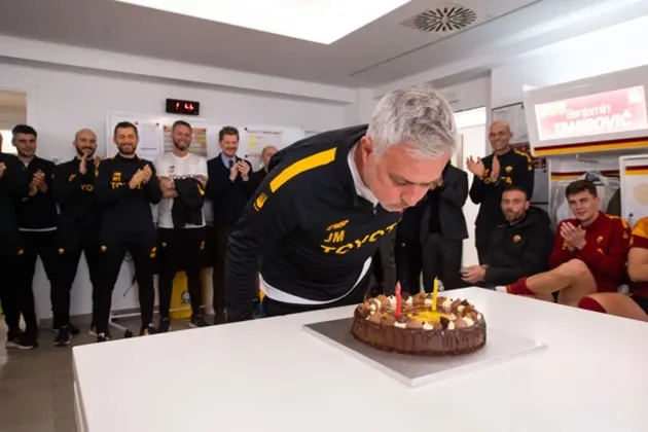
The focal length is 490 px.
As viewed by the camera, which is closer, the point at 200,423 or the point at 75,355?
the point at 200,423

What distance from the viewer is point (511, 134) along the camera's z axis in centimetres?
411

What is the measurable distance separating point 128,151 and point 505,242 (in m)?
2.81

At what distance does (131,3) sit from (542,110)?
2.87 meters

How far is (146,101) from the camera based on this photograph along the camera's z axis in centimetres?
461

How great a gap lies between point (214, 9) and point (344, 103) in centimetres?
247

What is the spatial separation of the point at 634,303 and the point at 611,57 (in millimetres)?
1954

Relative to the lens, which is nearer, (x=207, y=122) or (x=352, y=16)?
(x=352, y=16)

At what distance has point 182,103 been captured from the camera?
4.70 m

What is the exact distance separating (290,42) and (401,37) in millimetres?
888

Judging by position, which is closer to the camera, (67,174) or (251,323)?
(251,323)

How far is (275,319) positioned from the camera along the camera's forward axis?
1.29 m

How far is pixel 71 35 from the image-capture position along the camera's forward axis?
12.5 feet

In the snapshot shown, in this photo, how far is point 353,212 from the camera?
137 cm

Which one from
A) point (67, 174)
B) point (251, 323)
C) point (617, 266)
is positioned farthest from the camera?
point (67, 174)

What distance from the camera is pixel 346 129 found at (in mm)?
1455

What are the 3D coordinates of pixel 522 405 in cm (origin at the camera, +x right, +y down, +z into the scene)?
(31, 29, 76)

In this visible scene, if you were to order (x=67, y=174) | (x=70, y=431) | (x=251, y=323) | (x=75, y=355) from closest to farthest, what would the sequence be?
(x=75, y=355), (x=251, y=323), (x=70, y=431), (x=67, y=174)

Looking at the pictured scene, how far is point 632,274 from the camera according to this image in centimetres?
265

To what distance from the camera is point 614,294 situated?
8.53 feet

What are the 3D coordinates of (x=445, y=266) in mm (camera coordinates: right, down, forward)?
(950, 397, 3812)

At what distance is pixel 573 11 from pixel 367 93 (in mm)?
2548

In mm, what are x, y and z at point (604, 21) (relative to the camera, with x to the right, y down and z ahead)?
(1953, -1358, 3410)
